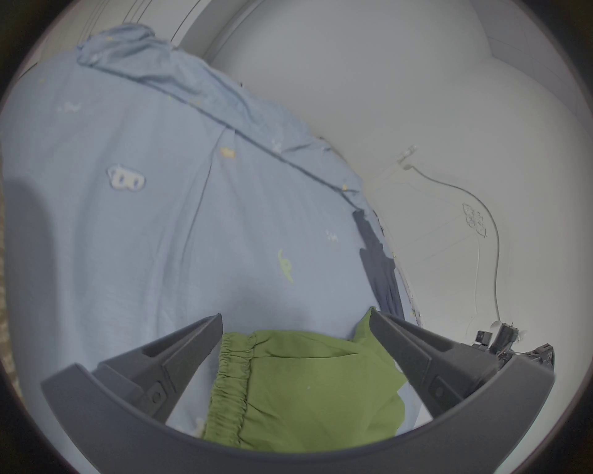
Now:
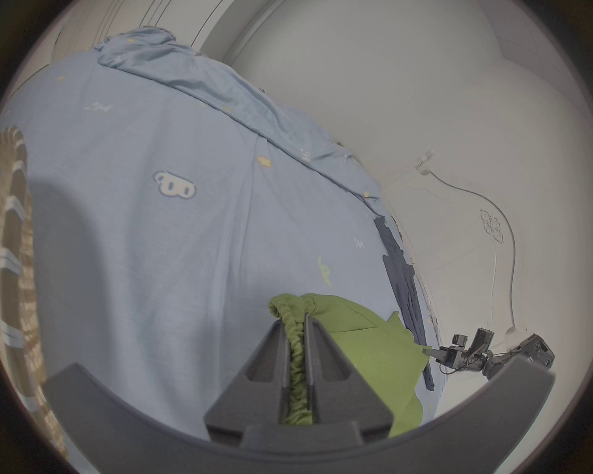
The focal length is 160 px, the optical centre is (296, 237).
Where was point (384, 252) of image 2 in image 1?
[361, 246]
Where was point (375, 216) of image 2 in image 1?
[354, 209]
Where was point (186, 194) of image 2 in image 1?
[135, 187]
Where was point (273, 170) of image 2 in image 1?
[236, 161]
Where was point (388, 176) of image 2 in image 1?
[370, 171]
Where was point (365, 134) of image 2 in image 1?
[348, 129]
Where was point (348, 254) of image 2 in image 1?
[317, 247]
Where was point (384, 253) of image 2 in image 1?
[362, 246]
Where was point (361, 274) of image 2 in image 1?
[332, 269]
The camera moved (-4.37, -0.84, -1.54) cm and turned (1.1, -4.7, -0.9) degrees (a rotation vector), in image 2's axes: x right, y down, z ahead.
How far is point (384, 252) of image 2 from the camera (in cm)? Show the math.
Match in image 1: (361, 246)
Lens distortion: too large to triangulate
Estimated depth ≈ 53.0 cm
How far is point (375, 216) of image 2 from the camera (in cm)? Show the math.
Match in image 1: (354, 209)
Lens distortion: too large to triangulate
Estimated depth ≈ 71.8 cm
